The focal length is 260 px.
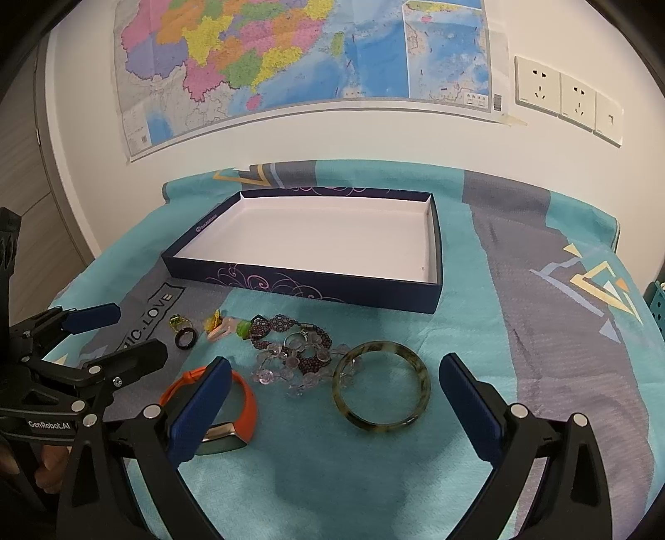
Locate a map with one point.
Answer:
(290, 62)

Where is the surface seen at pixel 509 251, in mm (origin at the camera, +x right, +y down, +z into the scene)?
(205, -42, 245)

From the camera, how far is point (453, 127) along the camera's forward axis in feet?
1.029

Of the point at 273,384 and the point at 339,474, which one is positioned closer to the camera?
the point at 339,474

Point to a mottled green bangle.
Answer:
(382, 386)

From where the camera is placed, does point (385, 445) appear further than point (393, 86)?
No

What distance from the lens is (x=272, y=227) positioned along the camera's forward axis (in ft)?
1.065

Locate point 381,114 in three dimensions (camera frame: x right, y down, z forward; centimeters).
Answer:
(7.6, -27.9, 33.6)

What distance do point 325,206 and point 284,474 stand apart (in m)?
0.321

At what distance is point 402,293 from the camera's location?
0.188 meters

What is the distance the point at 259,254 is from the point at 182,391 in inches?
8.66

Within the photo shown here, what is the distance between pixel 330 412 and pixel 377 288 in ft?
0.316

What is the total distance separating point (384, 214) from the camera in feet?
1.069

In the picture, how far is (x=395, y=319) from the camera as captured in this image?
0.640 feet

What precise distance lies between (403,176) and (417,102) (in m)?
0.130

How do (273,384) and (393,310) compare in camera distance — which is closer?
(273,384)

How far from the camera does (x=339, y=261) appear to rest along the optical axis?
0.841ft

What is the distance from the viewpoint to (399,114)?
0.329 metres

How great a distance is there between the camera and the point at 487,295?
0.202 metres
